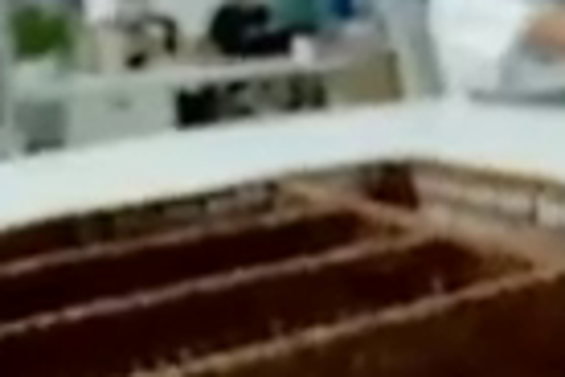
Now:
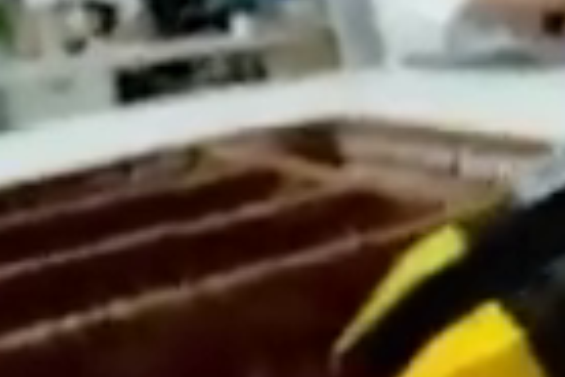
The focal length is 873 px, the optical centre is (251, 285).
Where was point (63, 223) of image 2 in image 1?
[144, 257]
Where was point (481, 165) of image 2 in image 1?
[558, 214]
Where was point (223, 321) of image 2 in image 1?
[317, 373]
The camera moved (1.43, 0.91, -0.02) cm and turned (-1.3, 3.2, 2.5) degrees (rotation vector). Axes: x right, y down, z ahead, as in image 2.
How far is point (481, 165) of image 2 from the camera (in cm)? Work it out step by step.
In image 1: (558, 214)
Lens distortion: too large to triangulate
Depth ≈ 43.9 cm
